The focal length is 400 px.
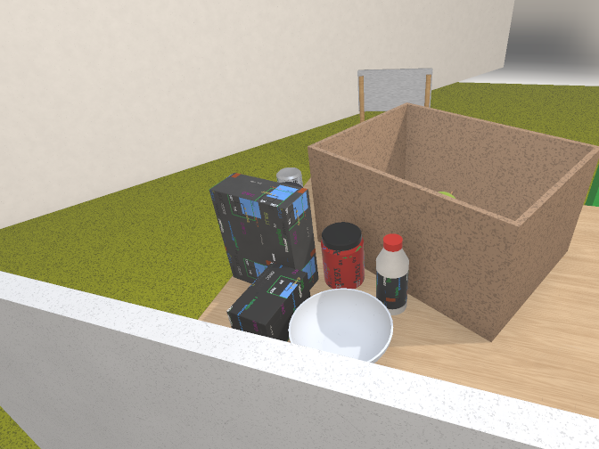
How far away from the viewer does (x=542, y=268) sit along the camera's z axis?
0.657 meters

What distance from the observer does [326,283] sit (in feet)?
2.455

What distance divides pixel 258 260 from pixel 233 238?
0.196ft

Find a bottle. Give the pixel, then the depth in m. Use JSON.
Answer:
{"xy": [392, 274], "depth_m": 0.624}

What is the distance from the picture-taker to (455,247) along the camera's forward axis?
576 mm

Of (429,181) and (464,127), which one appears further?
(429,181)

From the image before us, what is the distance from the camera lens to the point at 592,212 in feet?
2.760

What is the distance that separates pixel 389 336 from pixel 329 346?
10.4 centimetres

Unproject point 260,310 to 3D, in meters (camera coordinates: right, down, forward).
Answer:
(-0.057, 0.128, 0.611)

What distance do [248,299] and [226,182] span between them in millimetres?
209

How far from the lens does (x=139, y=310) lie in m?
0.254

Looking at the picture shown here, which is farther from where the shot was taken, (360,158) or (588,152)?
(360,158)

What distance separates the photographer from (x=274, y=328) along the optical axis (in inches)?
24.13

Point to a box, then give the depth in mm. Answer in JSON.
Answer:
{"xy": [270, 302], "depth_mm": 622}

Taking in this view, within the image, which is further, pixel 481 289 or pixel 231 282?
pixel 231 282

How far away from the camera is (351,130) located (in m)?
0.798

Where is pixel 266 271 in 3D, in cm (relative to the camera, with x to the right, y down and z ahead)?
(-5.5, 7.8, 68.3)

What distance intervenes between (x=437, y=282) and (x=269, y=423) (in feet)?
1.542

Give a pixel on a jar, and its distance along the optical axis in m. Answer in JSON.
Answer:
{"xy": [342, 256], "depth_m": 0.683}

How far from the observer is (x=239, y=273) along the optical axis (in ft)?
2.581
